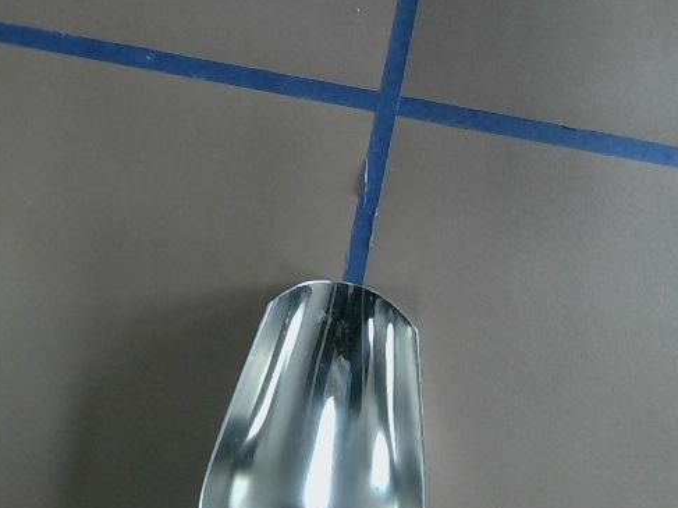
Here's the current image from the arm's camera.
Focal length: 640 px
Depth to the spot at pixel (7, 170), please. I need it in millimeters.
312 mm, roughly.
In three-dimensional space, how far apart are the spot at pixel (572, 471) and the metal scoop at pixel (318, 450)? I need it in millimeters.
It's about 128 mm.
I'm checking: the spot at pixel (572, 471) further than 630 mm from the camera? Return a boolean.
False
For this image, determine the depth of the metal scoop at pixel (318, 450). I need it in millimeters.
About 297 mm.
